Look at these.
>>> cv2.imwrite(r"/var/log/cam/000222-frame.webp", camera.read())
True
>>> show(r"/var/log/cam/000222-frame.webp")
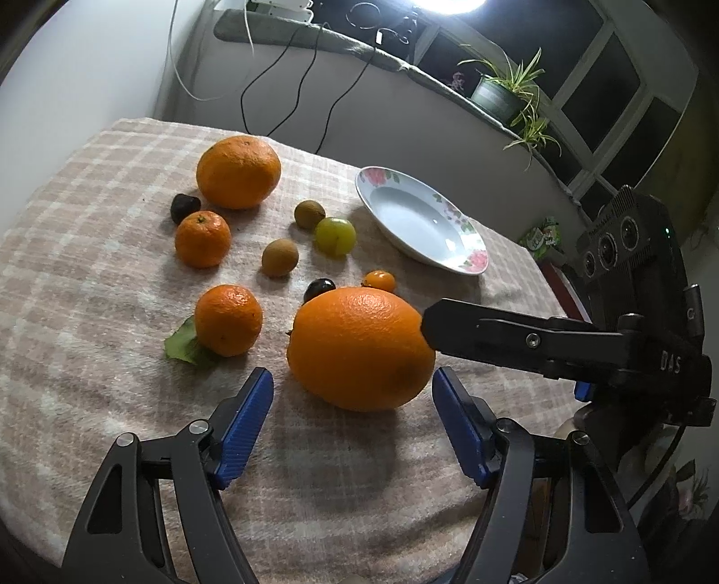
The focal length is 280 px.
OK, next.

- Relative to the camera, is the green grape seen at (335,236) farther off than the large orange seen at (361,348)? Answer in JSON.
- {"value": true}
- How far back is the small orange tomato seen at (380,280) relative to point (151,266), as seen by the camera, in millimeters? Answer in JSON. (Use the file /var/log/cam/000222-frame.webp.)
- {"value_mm": 61}
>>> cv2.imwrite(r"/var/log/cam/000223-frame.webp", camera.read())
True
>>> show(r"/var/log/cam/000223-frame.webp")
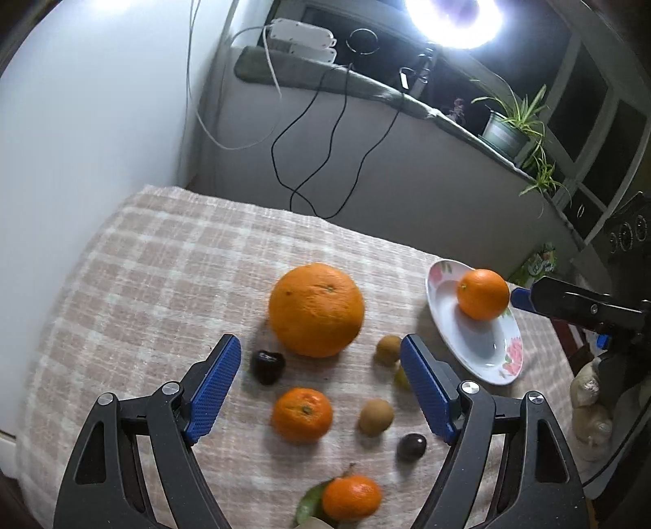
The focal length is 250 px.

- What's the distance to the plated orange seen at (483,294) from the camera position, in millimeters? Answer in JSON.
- {"value_mm": 246}
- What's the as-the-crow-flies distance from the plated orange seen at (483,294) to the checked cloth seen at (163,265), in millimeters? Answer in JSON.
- {"value_mm": 339}
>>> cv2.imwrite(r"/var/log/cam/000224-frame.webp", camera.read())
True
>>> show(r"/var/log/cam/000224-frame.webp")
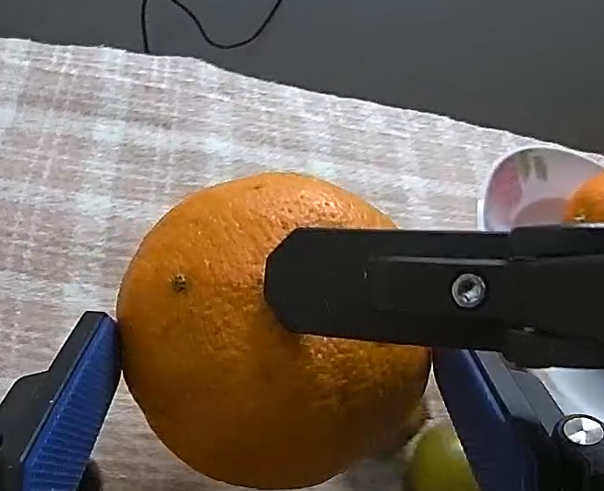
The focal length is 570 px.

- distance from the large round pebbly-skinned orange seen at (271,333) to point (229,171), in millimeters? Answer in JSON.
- {"value_mm": 141}
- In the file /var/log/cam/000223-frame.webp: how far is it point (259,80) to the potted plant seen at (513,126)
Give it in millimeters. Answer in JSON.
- {"value_mm": 672}
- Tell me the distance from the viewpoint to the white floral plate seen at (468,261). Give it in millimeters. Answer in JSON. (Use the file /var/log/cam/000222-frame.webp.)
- {"value_mm": 293}
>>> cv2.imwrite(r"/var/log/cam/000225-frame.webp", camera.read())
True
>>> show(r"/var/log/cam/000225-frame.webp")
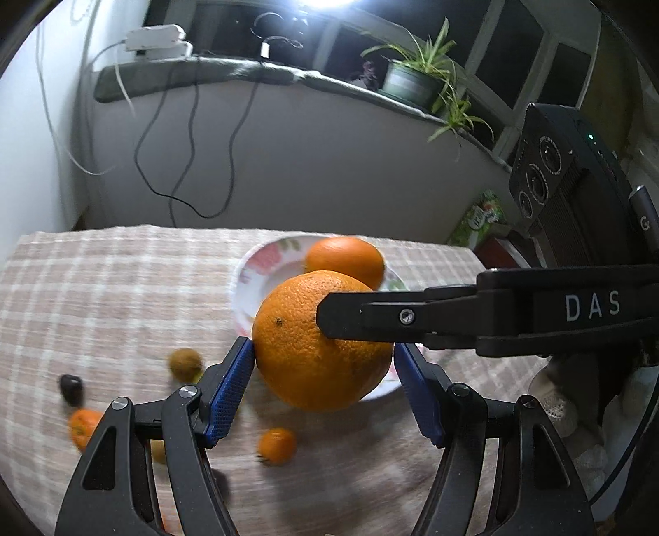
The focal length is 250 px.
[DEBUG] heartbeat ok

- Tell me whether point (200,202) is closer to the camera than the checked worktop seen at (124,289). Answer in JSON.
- {"value": false}
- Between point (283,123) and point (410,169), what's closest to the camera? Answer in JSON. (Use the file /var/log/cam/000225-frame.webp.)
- {"value": "point (283,123)"}
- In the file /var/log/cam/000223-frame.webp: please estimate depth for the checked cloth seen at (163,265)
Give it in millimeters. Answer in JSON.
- {"value_mm": 198}
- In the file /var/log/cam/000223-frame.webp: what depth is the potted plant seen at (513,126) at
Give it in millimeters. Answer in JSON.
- {"value_mm": 463}
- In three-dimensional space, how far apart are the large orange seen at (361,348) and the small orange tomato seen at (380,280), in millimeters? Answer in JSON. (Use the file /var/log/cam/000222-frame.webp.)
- {"value_mm": 100}
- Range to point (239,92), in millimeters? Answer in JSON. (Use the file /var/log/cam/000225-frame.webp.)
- {"value_mm": 365}
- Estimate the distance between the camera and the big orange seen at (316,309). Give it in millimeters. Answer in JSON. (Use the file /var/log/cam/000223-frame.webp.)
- {"value_mm": 165}
